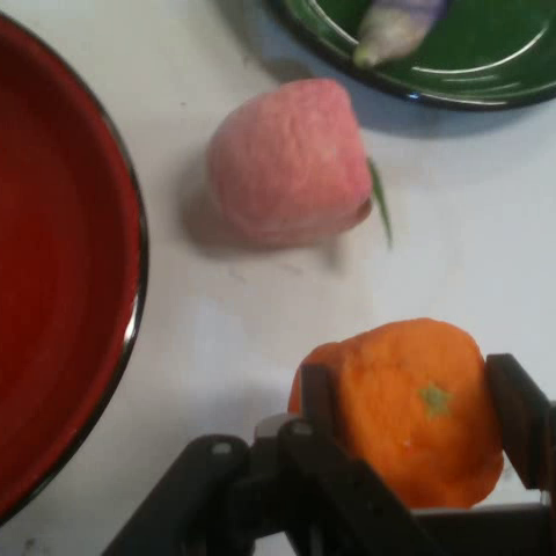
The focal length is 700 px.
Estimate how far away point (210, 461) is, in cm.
12.6
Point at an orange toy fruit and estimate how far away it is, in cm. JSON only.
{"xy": [414, 410], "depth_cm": 16.5}
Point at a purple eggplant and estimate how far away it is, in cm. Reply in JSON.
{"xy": [396, 23], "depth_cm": 32.0}
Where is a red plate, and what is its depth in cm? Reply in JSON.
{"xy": [15, 291], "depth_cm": 29.0}
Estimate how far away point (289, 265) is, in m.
0.320
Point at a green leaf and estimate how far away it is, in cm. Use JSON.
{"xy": [380, 200], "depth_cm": 32.9}
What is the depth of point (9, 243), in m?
0.294
